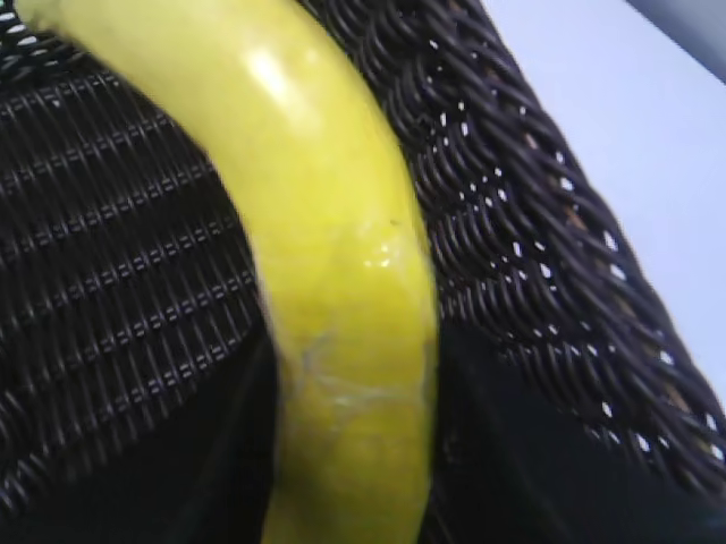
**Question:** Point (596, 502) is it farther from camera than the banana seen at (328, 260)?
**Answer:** Nope

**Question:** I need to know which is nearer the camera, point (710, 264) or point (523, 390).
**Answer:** Point (523, 390)

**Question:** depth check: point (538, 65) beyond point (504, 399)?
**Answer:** Yep

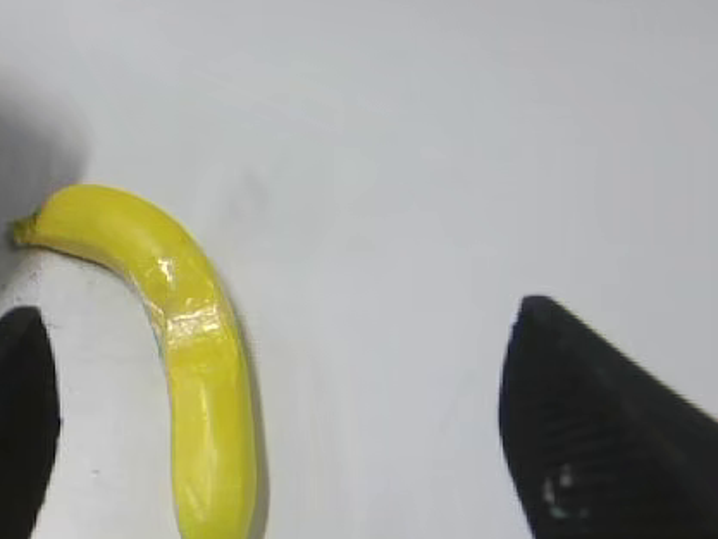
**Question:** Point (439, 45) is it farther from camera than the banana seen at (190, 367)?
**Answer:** Yep

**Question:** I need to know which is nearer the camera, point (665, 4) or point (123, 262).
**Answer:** Point (123, 262)

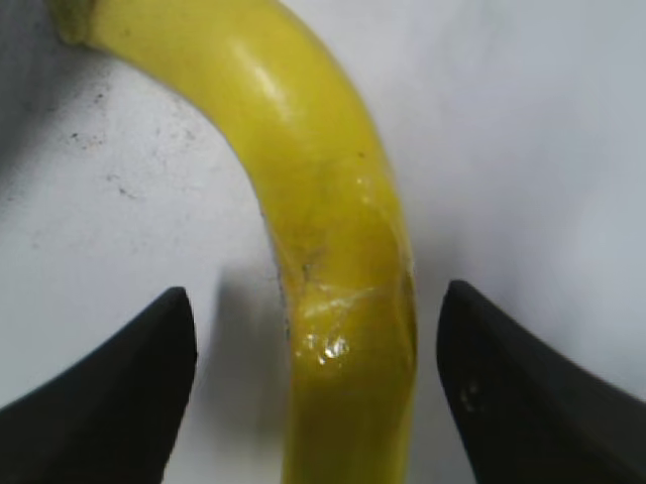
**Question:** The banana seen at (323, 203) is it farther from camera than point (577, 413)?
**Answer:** Yep

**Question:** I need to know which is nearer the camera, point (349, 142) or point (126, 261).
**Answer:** Point (349, 142)

